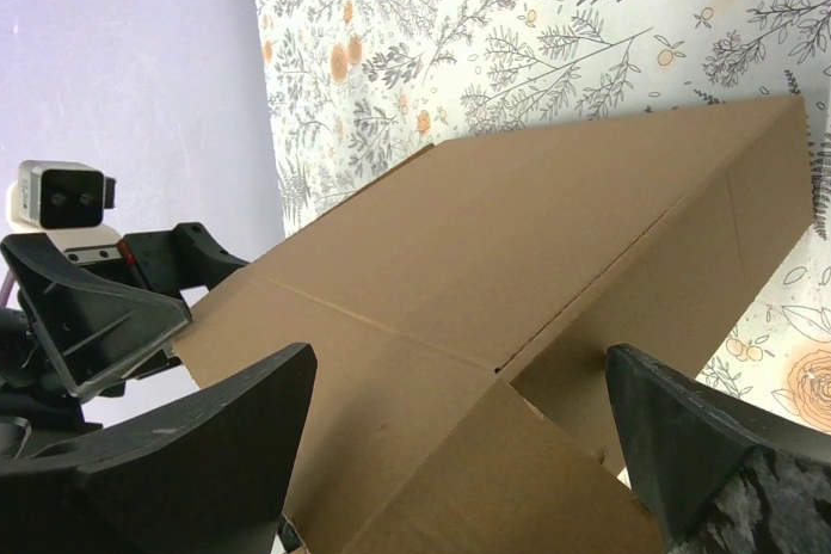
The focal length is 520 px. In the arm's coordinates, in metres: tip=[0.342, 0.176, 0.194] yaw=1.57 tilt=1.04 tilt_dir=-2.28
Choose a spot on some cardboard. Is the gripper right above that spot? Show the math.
Cardboard: at (547, 244)
Where the gripper would land: (459, 352)
Offset right in the image ≈ -0.014 m (measured in the arm's xy plane; from this camera angle, the point appears right of the landing spot)
Offset up in the image ≈ 0.024 m
Image right, in the arm's axes = (cos(yaw), sin(yaw)) = (cos(1.57), sin(1.57)) = (0.001, 1.000)
Image up, in the arm's axes = (-sin(yaw), cos(yaw)) = (-1.000, 0.001)
Move = offset right · image right + offset up · image up = -0.014 · (0.001, 1.000) + 0.024 · (-1.000, 0.001) = (-0.024, -0.014) m
Target = tip + move = (0.342, 0.176) + (-0.024, -0.014) = (0.318, 0.162) m
Length of the move = √((-0.024)² + (-0.014)²) = 0.028 m
Lined up (within 0.02 m)? 0.028 ≥ 0.02, so no
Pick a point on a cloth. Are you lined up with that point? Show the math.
Cloth: at (402, 73)
Where the gripper would land: (459, 352)
Offset right in the image ≈ -0.326 m
Offset up in the image ≈ 0.120 m
Image right, in the arm's axes = (cos(yaw), sin(yaw)) = (cos(1.57), sin(1.57)) = (0.001, 1.000)
Image up, in the arm's axes = (-sin(yaw), cos(yaw)) = (-1.000, 0.001)
Move = offset right · image right + offset up · image up = -0.326 · (0.001, 1.000) + 0.120 · (-1.000, 0.001) = (-0.120, -0.326) m
Target = tip + move = (0.342, 0.176) + (-0.120, -0.326) = (0.222, -0.150) m
Length of the move = √((-0.120)² + (-0.326)²) = 0.347 m
Lined up (within 0.02 m)? 0.347 ≥ 0.02, so no
